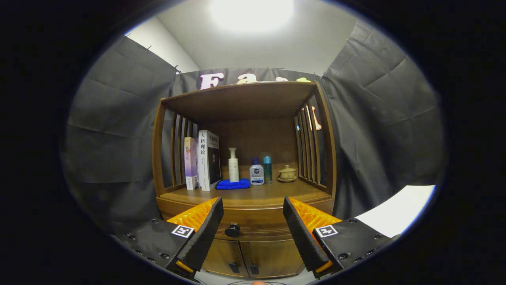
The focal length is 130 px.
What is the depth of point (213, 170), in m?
0.506
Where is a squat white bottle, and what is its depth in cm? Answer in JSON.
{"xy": [257, 172], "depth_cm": 53.7}
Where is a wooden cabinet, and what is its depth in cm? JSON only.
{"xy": [245, 221], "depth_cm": 28.3}
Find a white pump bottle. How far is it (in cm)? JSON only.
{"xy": [233, 165], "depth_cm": 54.8}
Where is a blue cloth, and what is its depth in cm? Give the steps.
Pixel: (233, 184)
Endpoints: (217, 185), (250, 183)
Size in the image = sqrt((250 - 217)^2 + (185 - 183)^2) = 33 px
Actual size: about 13.1 cm
Distance from the camera = focal length * actual size / size in the image = 130 * 13.1 / 33 = 51.6 cm
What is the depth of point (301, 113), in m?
0.532
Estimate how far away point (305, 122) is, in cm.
49.3
